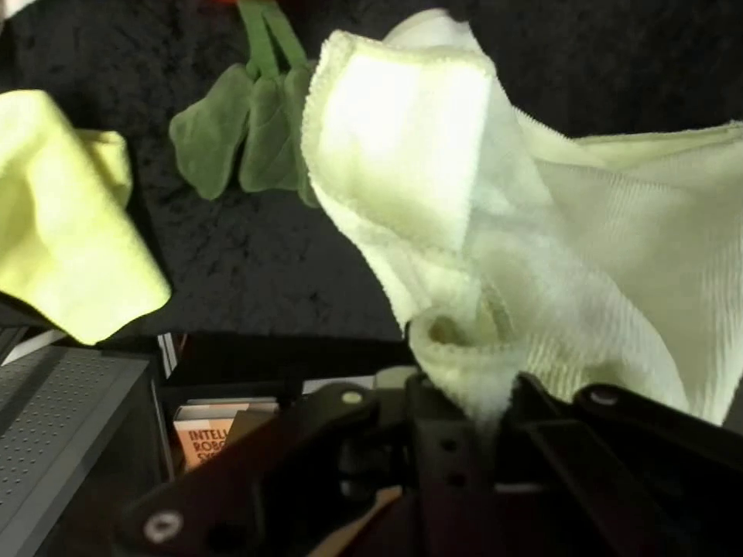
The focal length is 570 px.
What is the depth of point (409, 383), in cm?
12.8
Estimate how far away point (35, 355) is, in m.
1.504
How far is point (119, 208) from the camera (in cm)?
38.1
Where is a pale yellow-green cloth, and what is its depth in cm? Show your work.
Position in the image: (49, 244)
Edge pixels: (22, 300), (114, 132)
Apparent size = sqrt((114 - 22)**2 + (300 - 132)**2) = 192 px
Actual size ~ 13.5 cm
Depth = focal length * actual size / apparent size = 570 * 13.5 / 192 = 40.1 cm
